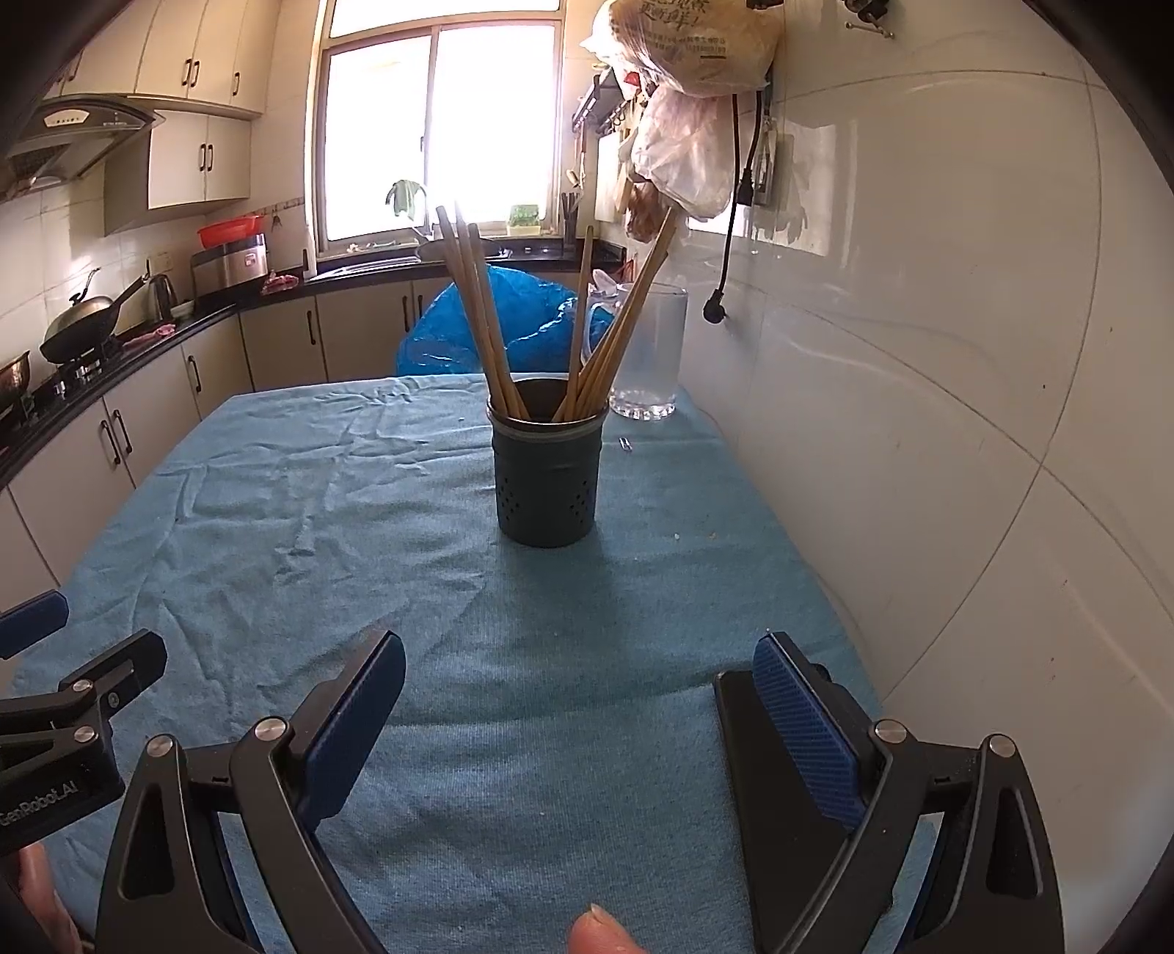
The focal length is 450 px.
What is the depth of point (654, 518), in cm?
36.0
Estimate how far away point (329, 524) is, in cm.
32.9
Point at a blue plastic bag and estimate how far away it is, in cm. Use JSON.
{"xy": [422, 356], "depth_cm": 75.5}
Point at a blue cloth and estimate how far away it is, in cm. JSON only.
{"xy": [544, 770], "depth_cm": 19.1}
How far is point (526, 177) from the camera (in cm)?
160.7
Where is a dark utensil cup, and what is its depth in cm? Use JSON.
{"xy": [544, 465], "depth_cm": 28.3}
